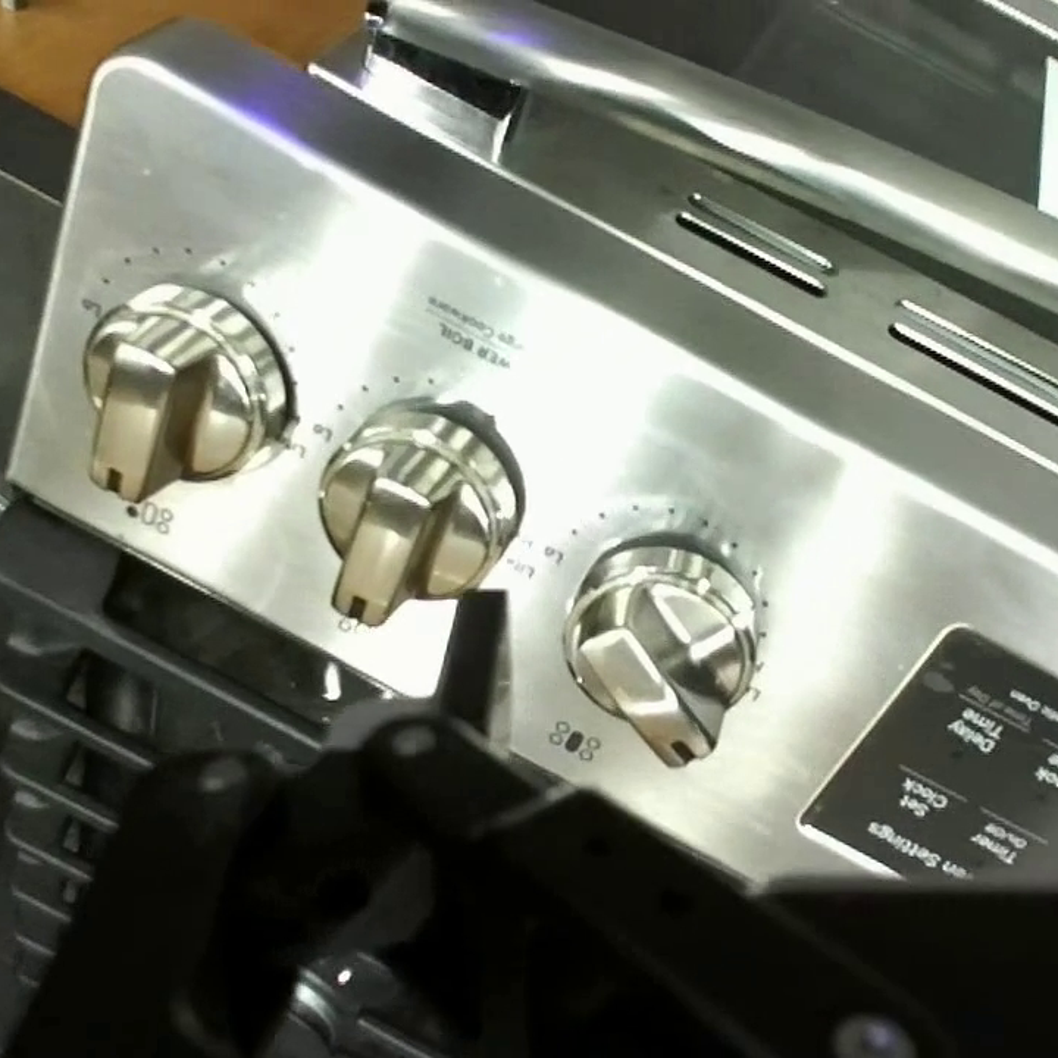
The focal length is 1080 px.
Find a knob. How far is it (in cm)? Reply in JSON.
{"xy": [188, 384], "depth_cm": 26.3}
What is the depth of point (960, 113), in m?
0.521
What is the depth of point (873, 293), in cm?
33.1
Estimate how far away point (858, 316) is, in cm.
31.8
